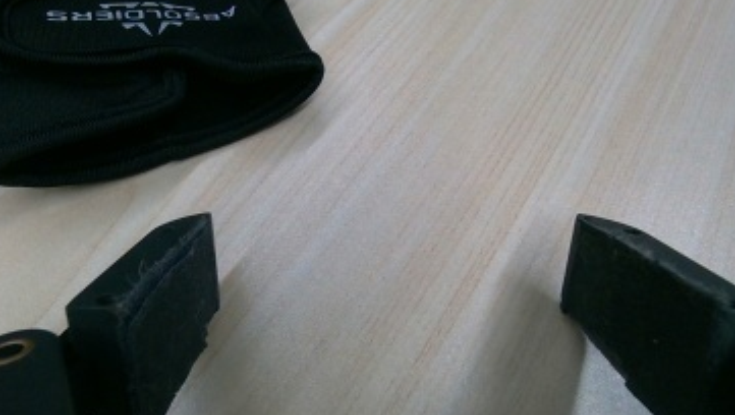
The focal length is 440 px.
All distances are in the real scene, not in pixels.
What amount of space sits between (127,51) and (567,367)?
0.131 metres

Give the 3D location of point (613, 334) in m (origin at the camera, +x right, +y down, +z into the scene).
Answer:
(0.044, 0.023, 0.079)

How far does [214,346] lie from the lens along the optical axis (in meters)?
0.096

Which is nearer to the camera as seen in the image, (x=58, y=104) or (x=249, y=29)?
(x=58, y=104)

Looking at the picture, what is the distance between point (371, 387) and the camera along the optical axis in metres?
0.094

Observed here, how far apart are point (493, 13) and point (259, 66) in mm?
89

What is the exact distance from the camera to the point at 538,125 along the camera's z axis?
0.130 metres

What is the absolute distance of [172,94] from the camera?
0.111m

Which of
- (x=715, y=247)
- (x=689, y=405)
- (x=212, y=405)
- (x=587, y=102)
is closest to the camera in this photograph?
(x=689, y=405)

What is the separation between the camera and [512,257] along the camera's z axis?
109mm

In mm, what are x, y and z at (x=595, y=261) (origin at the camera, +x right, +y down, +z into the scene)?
(42, 10, 82)

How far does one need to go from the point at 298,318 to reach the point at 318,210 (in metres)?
0.028

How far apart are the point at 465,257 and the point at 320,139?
0.167ft

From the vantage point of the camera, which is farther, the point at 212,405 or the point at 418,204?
the point at 418,204

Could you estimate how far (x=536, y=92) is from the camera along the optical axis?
13.6 centimetres

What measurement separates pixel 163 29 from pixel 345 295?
8.8 cm

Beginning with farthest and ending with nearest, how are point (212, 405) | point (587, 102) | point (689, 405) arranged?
1. point (587, 102)
2. point (212, 405)
3. point (689, 405)

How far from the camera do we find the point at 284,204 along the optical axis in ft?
0.374

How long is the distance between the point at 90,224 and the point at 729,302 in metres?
0.129

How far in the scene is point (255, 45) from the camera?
0.121 metres

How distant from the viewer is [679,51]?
146mm

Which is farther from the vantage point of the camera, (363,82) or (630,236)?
(363,82)

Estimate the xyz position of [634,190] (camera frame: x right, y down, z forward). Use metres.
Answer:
(0.071, -0.005, 0.120)
